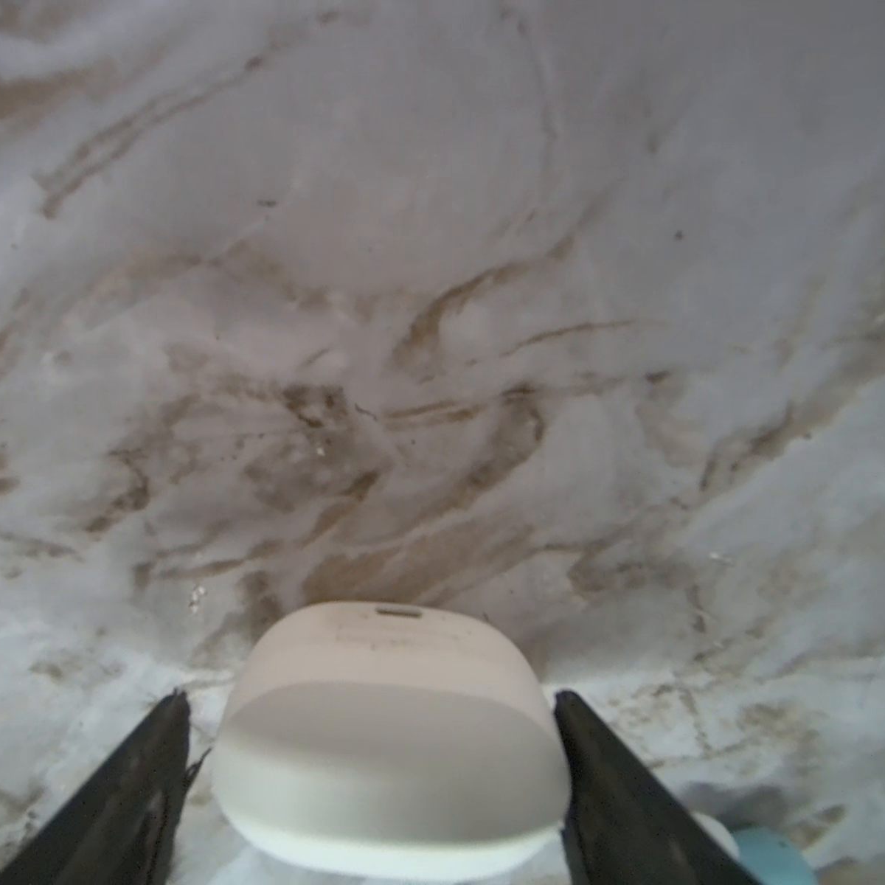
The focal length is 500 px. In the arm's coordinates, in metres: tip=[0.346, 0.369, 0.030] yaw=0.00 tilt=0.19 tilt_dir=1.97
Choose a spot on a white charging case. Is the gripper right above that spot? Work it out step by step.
White charging case: pixel (457, 803)
Spot straight below the gripper: (373, 722)
Gap right in the image ≈ 0.014 m
Gap up in the image ≈ 0.009 m (as if seen from straight overhead; perspective puts the point's pixel below the landing spot)
Image right, in the arm's axes = (cos(yaw), sin(yaw)) = (cos(0.00), sin(0.00)) = (1.000, 0.000)
Image up, in the arm's axes = (-sin(yaw), cos(yaw)) = (0.000, 1.000)
Move = gap right × image right + gap up × image up = 0.014 × (1.000, 0.000) + 0.009 × (0.000, 1.000) = (0.014, 0.009) m
Target = tip + move = (0.346, 0.369) + (0.014, 0.009) = (0.360, 0.378) m
Length of the move = √(0.014² + 0.009²) = 0.017 m
Lined up (within 0.02 m)? 0.017 < 0.02, so yes
